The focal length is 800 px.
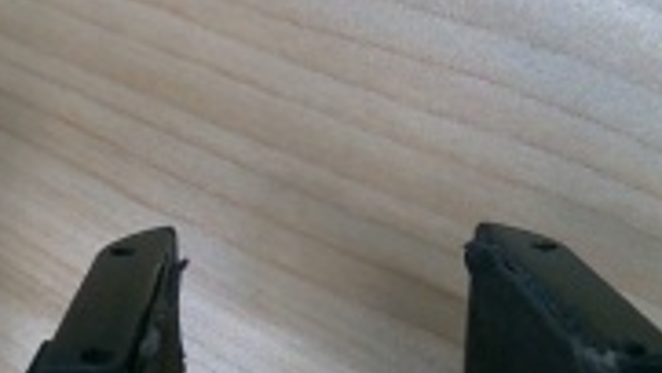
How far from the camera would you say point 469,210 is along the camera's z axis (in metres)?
0.129

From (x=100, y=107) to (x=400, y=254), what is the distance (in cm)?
5.6

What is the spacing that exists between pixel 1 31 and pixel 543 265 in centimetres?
9.9

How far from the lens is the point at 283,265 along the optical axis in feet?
0.429

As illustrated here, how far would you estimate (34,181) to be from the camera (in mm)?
134

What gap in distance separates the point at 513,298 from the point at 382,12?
6.0 centimetres

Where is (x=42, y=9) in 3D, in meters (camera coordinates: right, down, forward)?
(-0.050, -0.030, 0.134)

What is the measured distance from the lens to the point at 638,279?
0.417 ft

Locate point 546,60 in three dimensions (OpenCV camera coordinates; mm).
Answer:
(33, -19, 128)

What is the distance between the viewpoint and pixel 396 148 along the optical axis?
13.0cm

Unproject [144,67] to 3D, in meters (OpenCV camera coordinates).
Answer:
(-0.032, -0.020, 0.133)

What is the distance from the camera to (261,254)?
0.430ft

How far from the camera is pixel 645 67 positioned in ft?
0.418

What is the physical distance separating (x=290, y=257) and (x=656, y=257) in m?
0.057

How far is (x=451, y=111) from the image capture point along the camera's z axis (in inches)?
5.09

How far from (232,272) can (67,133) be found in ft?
0.122

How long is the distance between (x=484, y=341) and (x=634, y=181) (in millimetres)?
47

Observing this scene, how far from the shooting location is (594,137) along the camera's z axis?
0.419ft
